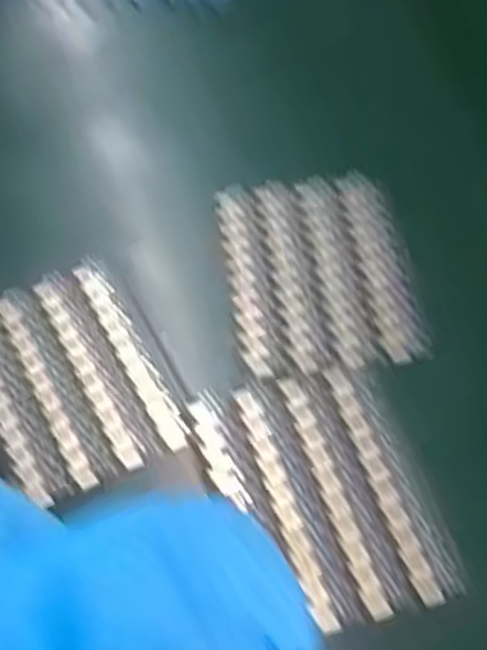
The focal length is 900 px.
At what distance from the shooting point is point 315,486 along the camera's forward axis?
36.1cm

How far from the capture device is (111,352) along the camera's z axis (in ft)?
1.28

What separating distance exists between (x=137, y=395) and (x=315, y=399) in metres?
0.07

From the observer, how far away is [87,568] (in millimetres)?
236

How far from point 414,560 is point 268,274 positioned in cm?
14.2

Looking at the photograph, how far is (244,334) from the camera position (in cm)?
39.6

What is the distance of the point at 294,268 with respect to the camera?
41.7 centimetres

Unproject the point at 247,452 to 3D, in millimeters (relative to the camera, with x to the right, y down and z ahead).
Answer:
(1, 52, 366)

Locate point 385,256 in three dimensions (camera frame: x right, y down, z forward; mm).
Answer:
(64, -31, 423)

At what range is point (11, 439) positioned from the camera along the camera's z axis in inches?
14.48

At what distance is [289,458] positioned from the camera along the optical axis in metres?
0.37

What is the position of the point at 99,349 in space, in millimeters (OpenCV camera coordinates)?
(-64, 11, 391)

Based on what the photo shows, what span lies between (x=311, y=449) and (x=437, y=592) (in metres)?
0.07

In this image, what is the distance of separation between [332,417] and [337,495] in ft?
0.11

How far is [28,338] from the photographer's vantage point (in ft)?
1.28

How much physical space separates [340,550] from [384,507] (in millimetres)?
25

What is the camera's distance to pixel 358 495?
0.36 m
